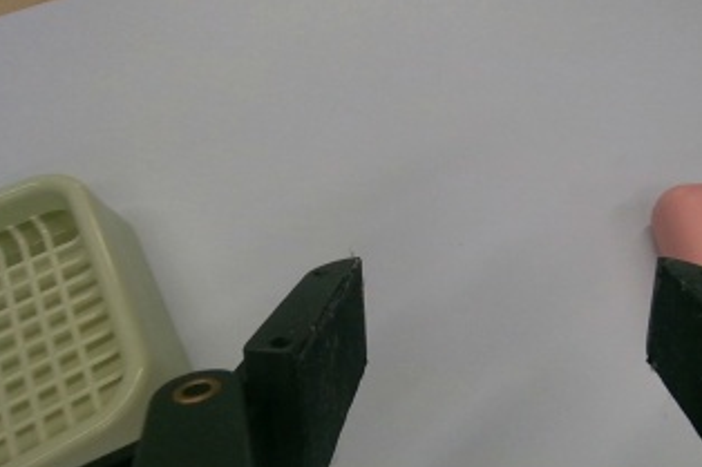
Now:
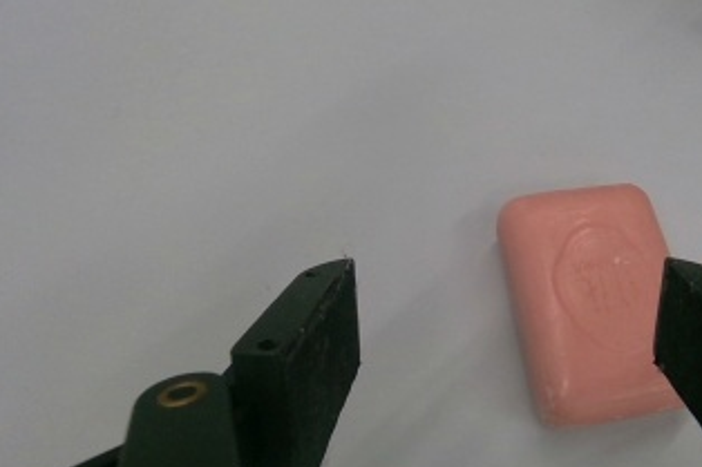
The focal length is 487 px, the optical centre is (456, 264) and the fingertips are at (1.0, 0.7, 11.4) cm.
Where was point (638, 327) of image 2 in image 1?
out of view
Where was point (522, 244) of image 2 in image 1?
[685, 219]
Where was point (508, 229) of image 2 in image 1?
[672, 208]
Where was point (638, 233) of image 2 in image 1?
out of view
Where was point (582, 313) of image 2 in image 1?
out of view
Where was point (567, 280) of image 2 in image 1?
out of view
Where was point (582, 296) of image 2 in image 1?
out of view
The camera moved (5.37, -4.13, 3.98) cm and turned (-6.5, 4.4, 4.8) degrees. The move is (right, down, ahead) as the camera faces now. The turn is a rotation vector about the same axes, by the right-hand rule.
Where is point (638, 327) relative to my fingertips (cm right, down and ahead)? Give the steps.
Match in image 1: out of view, so can't triangulate
Estimated depth: about 14.8 cm
Right of the camera = (x - centre x) * depth / focal length = (638 - 456) * 14.8 / 487 = 5.5 cm
Down from the camera = (y - centre y) * depth / focal length = (327 - 264) * 14.8 / 487 = 1.9 cm
Offset = (right, down, depth) - fingertips = (5.5, 1.9, 14.8) - (1.0, 0.7, 11.4) = (4.5, 1.2, 3.4) cm
Between the fingers? no
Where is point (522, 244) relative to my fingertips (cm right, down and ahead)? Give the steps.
Match in image 1: (685, 219)
Lens distortion: small
Corrected for the turn = (685, 219) rotated by (6.5, -4.4, -4.8) degrees = (638, 147)
Disparity in x = 638 - 522 = 116 px
Pixels from centre = 638 - 456 = 182 px
Depth = (focal length * move right - pixels from centre * move ahead) / disparity = (487 * 5.37 - 182 * 3.98) / 116 = (2615.19 - 724.36) / 116 = 1890.83 / 116 = 16.3 cm
Right of the camera = (x - centre x) * depth / focal length = (522 - 456) * 16.3 / 487 = 2.2 cm
Down from the camera = (y - centre y) * depth / focal length = (244 - 264) * 16.3 / 487 = -0.7 cm
Offset = (right, down, depth) - fingertips = (2.2, -0.7, 16.3) - (1.0, 0.7, 11.4) = (1.2, -1.4, 4.9) cm
Between the fingers? no
